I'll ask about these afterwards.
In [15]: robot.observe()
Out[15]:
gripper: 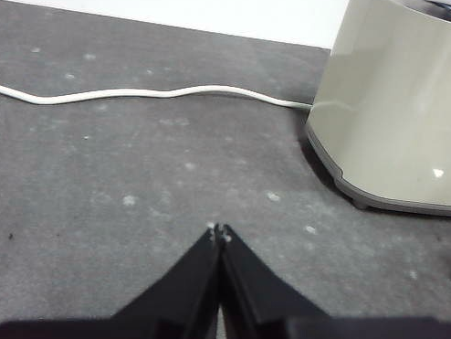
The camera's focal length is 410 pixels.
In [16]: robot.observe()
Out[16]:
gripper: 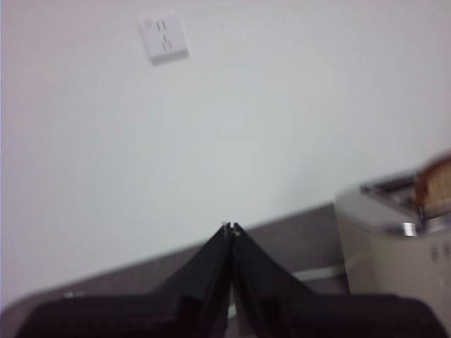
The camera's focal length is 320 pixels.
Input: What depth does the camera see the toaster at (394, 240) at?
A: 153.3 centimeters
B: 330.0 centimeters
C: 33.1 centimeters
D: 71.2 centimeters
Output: C
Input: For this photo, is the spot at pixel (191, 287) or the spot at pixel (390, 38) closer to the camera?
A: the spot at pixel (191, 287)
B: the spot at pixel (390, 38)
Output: A
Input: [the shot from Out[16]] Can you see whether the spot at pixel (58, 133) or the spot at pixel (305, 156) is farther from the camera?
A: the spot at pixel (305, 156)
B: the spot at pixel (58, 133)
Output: A
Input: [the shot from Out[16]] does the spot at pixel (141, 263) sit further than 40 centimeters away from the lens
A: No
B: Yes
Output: B
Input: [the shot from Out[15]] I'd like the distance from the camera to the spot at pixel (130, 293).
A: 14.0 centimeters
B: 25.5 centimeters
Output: B
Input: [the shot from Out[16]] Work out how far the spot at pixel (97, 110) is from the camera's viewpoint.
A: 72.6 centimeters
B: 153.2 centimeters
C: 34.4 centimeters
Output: A
